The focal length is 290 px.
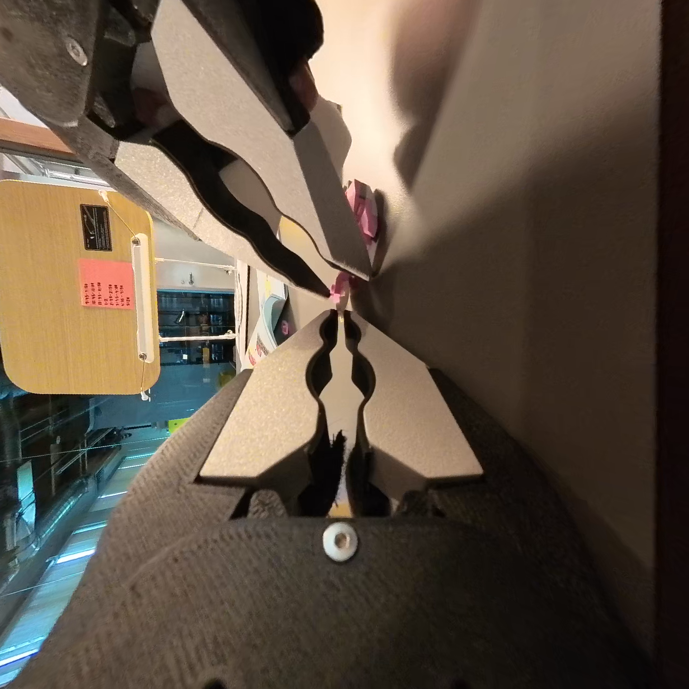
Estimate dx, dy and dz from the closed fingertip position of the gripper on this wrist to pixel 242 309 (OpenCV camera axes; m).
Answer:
(-0.191, -0.049, 0.387)

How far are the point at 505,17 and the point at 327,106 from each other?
6.9 cm

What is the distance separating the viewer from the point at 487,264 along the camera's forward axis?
83 mm

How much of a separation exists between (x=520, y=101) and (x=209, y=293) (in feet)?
15.312

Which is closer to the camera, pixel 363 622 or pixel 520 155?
pixel 363 622

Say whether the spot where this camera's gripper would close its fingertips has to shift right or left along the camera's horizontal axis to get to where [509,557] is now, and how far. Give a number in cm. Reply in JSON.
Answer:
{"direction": "right", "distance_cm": 2.7}

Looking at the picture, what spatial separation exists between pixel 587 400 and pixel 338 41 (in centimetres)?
21.9

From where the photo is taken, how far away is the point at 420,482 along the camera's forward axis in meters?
0.064

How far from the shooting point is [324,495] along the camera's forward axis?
0.170 meters

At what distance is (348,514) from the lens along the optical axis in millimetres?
154

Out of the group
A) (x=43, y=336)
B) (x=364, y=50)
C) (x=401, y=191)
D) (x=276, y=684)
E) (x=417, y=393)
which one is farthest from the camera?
(x=43, y=336)

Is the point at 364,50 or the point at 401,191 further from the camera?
the point at 364,50

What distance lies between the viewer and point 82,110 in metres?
0.096

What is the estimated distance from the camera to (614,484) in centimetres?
5.8

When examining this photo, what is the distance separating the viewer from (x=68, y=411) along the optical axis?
457.6cm

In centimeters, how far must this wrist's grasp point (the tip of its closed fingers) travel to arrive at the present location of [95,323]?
54.5

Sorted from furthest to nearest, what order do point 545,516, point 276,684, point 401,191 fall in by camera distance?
1. point 401,191
2. point 545,516
3. point 276,684

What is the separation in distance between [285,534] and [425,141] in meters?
0.125

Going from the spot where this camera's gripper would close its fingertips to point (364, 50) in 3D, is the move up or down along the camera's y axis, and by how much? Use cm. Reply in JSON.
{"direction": "up", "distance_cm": 12.8}

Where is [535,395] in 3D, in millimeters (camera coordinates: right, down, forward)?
(47, 13, 72)

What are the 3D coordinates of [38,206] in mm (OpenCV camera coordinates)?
(-476, -215, 450)

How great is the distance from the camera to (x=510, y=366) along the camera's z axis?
7.8 cm

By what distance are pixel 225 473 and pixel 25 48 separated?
0.137 metres

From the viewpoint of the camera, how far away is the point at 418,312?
0.360 ft

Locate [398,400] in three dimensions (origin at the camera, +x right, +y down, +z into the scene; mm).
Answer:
(16, 16, 84)

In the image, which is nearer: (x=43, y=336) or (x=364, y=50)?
(x=364, y=50)

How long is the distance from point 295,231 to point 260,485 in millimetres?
228
